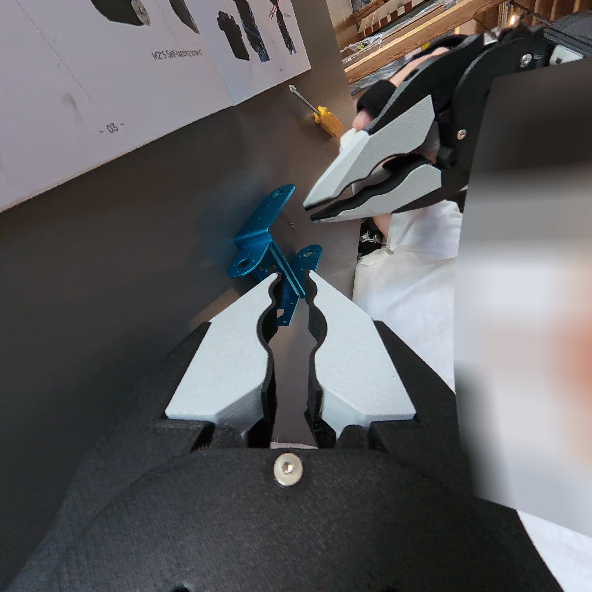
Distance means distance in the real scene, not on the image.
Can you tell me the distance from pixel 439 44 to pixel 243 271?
0.669ft

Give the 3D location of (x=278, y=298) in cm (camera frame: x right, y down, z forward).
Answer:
(-0.9, 0.1, 12.7)

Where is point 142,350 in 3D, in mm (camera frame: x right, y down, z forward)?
(-59, 21, 96)

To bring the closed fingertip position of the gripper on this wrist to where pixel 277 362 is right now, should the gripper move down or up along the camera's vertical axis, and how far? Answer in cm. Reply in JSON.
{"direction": "down", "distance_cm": 6.1}

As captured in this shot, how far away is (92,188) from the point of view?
3.43 inches

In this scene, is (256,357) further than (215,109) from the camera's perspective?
No

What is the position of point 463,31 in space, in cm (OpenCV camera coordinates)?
(292.3, -460.9, 432.5)

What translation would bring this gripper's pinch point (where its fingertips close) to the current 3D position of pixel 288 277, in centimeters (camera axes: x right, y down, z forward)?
(-0.4, 0.3, 0.1)

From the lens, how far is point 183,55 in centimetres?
11.5

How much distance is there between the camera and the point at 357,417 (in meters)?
0.064

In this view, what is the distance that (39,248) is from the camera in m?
0.074

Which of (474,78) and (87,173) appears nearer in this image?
(87,173)

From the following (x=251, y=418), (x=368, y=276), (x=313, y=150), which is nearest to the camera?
(x=251, y=418)

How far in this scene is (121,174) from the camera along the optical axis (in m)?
0.096

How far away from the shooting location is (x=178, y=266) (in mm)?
113

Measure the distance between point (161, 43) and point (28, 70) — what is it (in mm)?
57

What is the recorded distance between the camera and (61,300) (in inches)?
3.02

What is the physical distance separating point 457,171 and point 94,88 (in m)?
0.217

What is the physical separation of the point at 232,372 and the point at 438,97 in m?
0.197

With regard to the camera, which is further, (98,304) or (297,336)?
(297,336)

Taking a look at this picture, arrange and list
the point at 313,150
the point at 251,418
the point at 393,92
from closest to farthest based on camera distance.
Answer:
1. the point at 251,418
2. the point at 393,92
3. the point at 313,150

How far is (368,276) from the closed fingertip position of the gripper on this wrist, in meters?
0.218

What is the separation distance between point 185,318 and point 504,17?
7160mm

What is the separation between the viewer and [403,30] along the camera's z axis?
141.95 inches

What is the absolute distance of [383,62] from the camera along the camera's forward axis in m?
3.329

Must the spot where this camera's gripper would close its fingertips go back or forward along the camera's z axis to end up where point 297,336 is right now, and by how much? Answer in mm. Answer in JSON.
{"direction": "forward", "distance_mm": 49}
